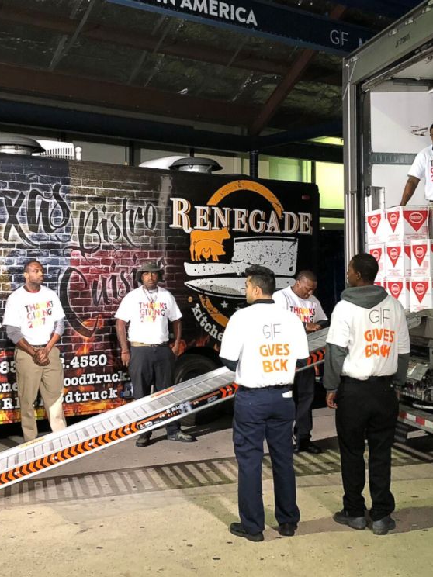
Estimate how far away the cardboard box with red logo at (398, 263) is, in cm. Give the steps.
Opposite edges: (396, 244), (396, 278)
True size ≈ 30.6 cm
Size in pixels = 278 - 244 = 34 px
Focal length ≈ 740 px
Distance from the camera = focal length * true size / size in pixels = 740 * 30.6 / 34 = 666.0 cm
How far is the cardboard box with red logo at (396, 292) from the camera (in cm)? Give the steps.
Opposite edges: (383, 282), (409, 309)
True size ≈ 33.1 cm
Size in pixels = sqrt((409 - 383)^2 + (309 - 282)^2) = 37 px
Distance from the camera = focal length * true size / size in pixels = 740 * 33.1 / 37 = 662.0 cm
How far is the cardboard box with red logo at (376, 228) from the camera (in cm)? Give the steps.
Opposite edges: (374, 210), (375, 244)
True size ≈ 31.9 cm
Size in pixels = sqrt((375 - 374)^2 + (244 - 210)^2) = 34 px
Distance from the camera = focal length * true size / size in pixels = 740 * 31.9 / 34 = 694.3 cm
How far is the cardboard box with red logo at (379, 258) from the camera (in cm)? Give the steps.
Opposite edges: (375, 244), (377, 281)
True size ≈ 34.7 cm
Size in pixels = sqrt((377 - 375)^2 + (281 - 244)^2) = 37 px
Distance from the camera = focal length * true size / size in pixels = 740 * 34.7 / 37 = 694.0 cm
